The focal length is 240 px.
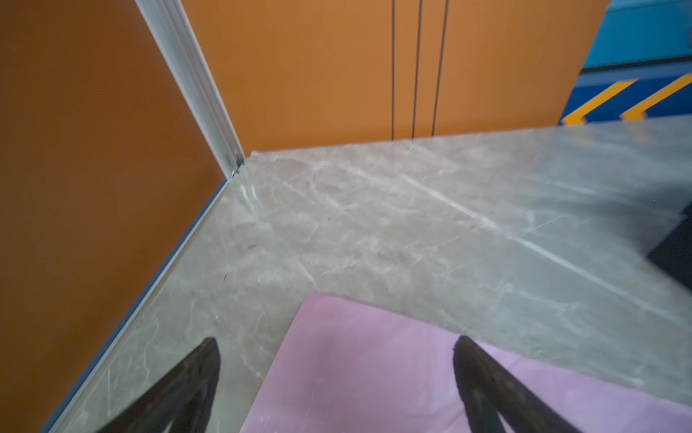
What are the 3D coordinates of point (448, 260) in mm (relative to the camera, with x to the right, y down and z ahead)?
(118, 47, 257)

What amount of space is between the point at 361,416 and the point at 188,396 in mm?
148

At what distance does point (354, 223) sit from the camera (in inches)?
12.43

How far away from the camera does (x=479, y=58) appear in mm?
373

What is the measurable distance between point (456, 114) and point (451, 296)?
325mm

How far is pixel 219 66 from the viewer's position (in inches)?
16.67

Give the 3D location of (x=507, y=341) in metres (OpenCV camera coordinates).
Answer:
(0.138, 0.097, 0.196)

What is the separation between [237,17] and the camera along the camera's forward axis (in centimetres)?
37.6

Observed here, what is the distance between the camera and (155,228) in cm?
32.2

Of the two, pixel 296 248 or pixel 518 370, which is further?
pixel 296 248

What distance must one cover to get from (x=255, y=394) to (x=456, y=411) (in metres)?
0.154

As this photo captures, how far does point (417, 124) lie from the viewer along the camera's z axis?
0.447 metres

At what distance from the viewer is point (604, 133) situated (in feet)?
1.213

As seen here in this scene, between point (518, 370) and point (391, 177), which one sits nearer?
point (518, 370)

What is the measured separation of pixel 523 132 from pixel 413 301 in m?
0.359

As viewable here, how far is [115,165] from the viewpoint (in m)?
0.292

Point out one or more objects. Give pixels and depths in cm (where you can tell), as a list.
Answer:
- box (674, 252)
- paper (375, 367): 19.8 cm

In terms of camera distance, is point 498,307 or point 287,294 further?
point 287,294
